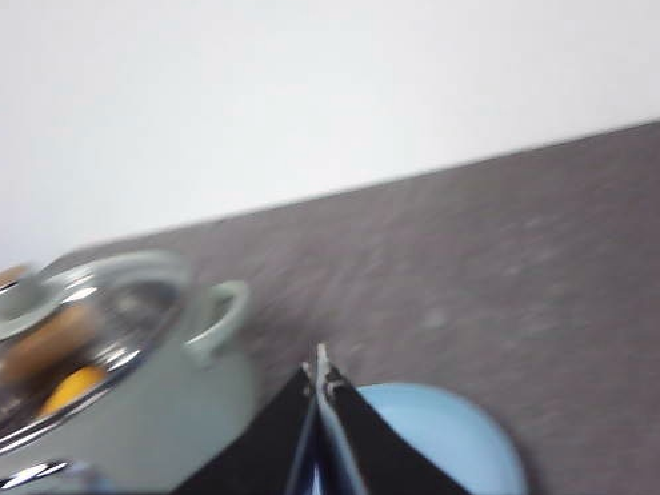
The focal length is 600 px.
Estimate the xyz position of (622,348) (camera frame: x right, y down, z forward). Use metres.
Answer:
(0.202, 0.070, 0.420)

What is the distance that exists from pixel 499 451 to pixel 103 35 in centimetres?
77.0

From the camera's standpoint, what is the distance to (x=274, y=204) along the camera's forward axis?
0.927m

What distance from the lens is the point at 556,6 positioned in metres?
0.678

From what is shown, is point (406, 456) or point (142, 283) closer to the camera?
point (406, 456)

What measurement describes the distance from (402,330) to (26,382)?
0.325 metres

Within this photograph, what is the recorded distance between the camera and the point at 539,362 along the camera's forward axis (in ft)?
1.433

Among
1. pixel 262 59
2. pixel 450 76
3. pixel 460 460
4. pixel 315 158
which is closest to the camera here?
pixel 460 460

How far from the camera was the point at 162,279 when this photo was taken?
0.499 metres

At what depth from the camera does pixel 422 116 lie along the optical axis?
0.790 metres

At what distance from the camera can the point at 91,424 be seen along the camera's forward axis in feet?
1.148

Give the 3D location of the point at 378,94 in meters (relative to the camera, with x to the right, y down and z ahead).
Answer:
(0.062, -0.200, 0.789)

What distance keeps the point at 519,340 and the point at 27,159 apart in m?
0.885

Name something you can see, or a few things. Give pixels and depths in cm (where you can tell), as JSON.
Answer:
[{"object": "corn", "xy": [72, 387]}, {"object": "plate", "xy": [435, 440], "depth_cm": 40.2}]

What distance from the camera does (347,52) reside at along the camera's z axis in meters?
0.771

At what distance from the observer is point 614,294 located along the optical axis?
0.472 meters

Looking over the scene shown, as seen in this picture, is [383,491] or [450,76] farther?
[450,76]

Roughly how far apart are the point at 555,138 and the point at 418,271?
290 mm
